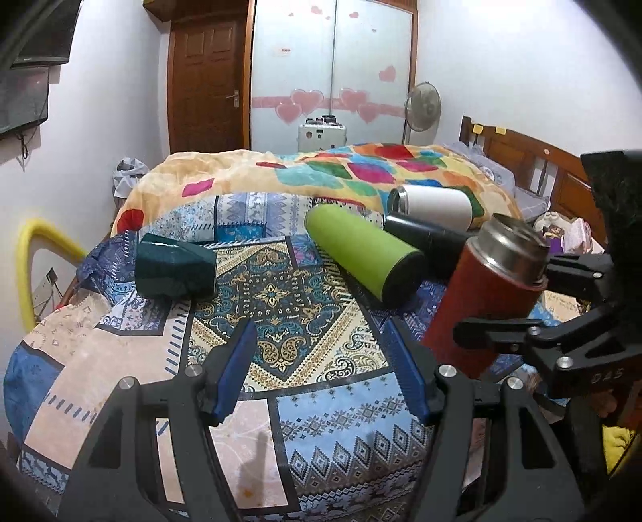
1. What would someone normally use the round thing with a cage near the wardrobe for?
It is a fan, used to blow air and cool the room.
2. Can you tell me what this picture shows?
A two-jawed gripper faces a bed with patterned covers, where several cups and bottles lie or stand, with a wardrobe and a wooden door behind.
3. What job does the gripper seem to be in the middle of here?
It seems to be handling or arranging cups and bottles on a bed.
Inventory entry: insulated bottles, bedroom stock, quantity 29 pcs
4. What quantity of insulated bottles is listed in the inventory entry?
29 pcs
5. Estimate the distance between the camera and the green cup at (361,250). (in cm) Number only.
25.0
